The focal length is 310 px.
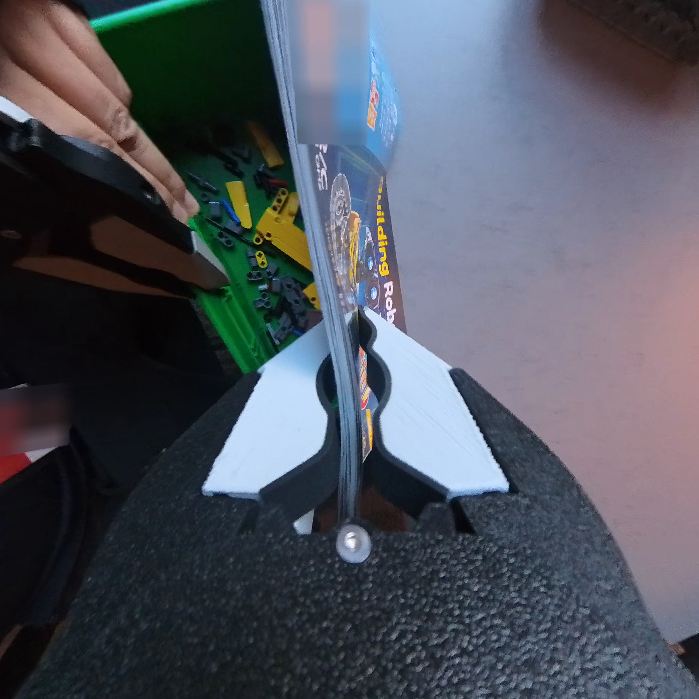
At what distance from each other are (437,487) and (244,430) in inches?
1.81

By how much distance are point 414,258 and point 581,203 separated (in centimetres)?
11.8

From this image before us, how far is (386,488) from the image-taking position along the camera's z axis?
0.07 meters

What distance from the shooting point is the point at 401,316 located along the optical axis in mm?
194

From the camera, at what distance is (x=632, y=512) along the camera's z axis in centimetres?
28.8

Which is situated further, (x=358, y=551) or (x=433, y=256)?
(x=433, y=256)

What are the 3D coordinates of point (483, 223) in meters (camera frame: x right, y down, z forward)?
(0.084, -0.079, 0.192)

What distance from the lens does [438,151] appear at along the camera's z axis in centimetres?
17.6

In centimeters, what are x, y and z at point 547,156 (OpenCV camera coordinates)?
(12.2, -11.9, 18.7)

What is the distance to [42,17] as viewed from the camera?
0.11 meters

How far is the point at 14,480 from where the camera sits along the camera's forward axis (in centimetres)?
21.9

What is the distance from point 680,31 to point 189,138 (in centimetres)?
33.0

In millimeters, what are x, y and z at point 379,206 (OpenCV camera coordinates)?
(16, -74, 159)

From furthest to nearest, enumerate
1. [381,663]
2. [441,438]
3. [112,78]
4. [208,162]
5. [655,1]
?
[208,162] > [655,1] > [112,78] > [441,438] > [381,663]

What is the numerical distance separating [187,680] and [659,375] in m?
0.34

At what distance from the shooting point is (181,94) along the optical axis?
0.706ft

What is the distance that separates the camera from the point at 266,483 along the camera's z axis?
6.5 cm

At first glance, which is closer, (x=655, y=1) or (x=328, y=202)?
(x=328, y=202)

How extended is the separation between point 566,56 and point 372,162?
147mm

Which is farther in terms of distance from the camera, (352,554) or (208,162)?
(208,162)

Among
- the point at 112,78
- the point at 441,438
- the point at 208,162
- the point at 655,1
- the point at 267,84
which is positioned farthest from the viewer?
the point at 208,162

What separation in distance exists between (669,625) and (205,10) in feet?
2.21

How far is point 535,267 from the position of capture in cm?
20.6
